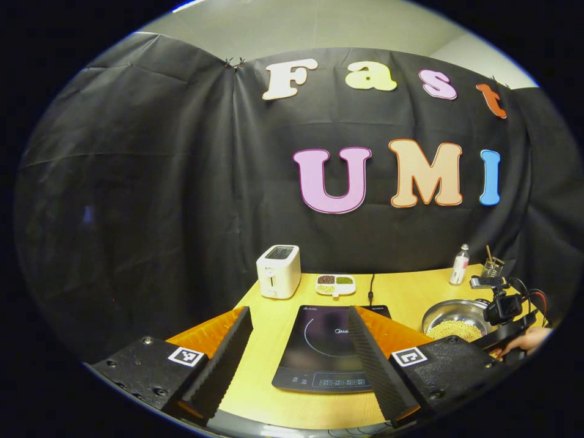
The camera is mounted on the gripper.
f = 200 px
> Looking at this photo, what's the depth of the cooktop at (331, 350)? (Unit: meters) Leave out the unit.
0.335
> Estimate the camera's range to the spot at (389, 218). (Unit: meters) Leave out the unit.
0.723
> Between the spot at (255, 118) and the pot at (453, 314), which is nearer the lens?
pot at (453, 314)
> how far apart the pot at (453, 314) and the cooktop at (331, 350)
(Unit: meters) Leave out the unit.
0.381
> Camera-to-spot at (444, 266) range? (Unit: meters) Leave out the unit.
0.692
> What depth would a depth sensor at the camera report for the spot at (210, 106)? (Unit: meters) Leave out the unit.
0.682
